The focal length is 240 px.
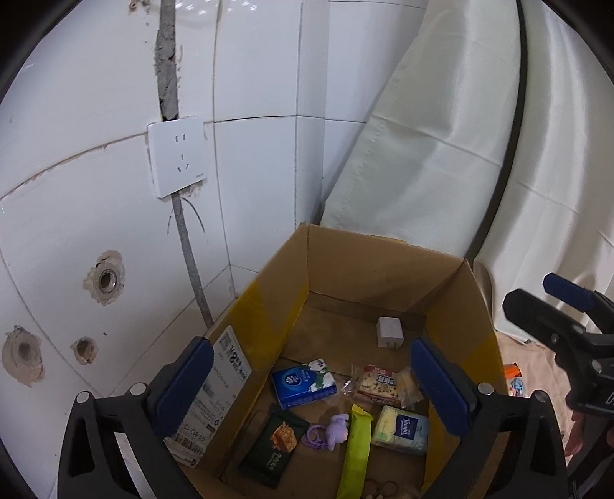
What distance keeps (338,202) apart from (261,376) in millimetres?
238

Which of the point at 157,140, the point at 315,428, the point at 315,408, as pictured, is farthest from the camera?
the point at 315,408

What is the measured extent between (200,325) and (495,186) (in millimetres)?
500

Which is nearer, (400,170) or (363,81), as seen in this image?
(400,170)

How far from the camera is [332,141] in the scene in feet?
1.130

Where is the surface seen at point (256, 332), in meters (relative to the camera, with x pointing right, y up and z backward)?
(-0.057, -0.067, -0.232)

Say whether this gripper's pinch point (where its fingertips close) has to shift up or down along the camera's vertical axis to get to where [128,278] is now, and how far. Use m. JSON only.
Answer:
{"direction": "up", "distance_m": 0.024}

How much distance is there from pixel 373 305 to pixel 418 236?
0.133m

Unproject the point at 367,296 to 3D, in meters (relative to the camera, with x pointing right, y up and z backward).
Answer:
(0.087, -0.044, -0.361)

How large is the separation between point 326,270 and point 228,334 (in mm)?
200

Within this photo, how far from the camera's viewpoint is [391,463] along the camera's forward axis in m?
0.196

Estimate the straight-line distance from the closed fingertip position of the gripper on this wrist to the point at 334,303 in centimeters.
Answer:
26.1

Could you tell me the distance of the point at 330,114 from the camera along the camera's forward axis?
0.321 meters

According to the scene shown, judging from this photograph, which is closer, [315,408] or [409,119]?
[409,119]

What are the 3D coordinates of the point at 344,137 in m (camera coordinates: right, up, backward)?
(0.052, 0.210, -0.336)

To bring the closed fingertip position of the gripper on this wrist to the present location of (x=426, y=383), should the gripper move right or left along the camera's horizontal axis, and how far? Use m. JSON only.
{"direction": "right", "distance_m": 0.049}

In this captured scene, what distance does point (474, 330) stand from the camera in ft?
0.688

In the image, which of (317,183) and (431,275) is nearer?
(431,275)

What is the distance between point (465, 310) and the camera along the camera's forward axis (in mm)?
242

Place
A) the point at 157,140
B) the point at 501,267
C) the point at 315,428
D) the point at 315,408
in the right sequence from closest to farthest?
the point at 157,140 < the point at 315,428 < the point at 315,408 < the point at 501,267

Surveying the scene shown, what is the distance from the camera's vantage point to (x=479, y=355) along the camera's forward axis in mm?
182

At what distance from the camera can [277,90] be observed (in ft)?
0.709

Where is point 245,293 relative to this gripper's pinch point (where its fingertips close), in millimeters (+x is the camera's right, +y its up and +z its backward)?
(-61, 12, -80)

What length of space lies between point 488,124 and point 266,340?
14.41 inches

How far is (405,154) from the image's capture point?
9.00 inches

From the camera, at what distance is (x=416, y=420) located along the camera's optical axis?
0.221m

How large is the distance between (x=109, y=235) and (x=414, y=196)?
0.342 m
